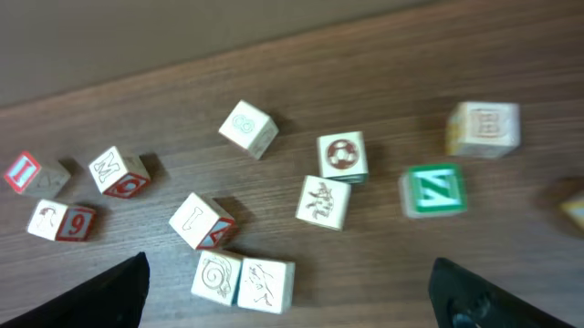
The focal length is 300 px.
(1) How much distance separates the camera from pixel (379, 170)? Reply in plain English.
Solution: Approximately 9.0 in.
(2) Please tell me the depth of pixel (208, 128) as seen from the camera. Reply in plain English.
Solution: 10.7 in from the camera.
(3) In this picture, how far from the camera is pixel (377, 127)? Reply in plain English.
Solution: Roughly 9.4 in.
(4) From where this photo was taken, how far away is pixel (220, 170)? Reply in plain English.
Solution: It's roughly 10.1 in from the lens.
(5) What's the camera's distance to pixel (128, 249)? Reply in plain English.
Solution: Estimated at 9.9 in.
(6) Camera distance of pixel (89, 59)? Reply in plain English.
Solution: Depth: 11.1 in.
